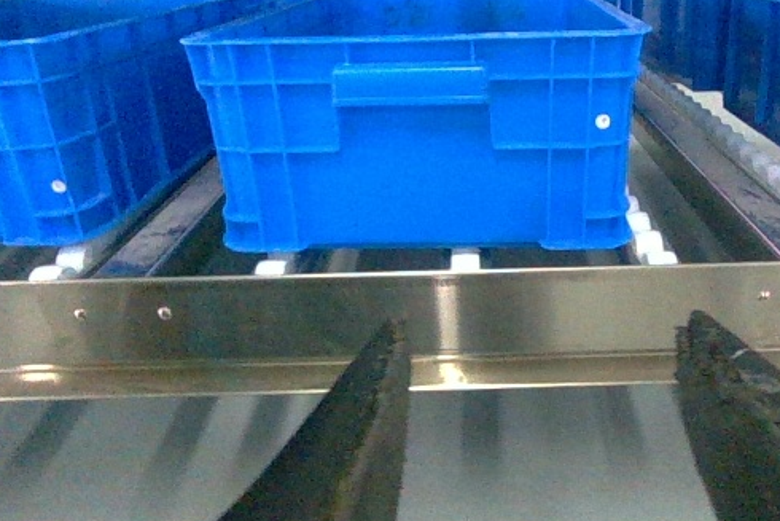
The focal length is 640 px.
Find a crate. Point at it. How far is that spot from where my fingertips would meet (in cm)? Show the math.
Where the fingertips would meet: at (528, 340), depth: about 10.1 cm
Crate: at (452, 117), depth: about 43.0 cm
Ahead = object depth - fingertip depth = 43.0 - 10.1 = 32.9 cm
Right of the fingertips: about -2.1 cm
Down from the fingertips: about -7.6 cm
Total distance = sqrt(ahead^2 + right^2 + down^2) = sqrt(32.9^2 + (-2.1)^2 + (-7.6)^2) = 33.8 cm
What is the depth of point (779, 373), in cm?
8.2
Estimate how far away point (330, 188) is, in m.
0.456
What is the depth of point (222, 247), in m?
0.521
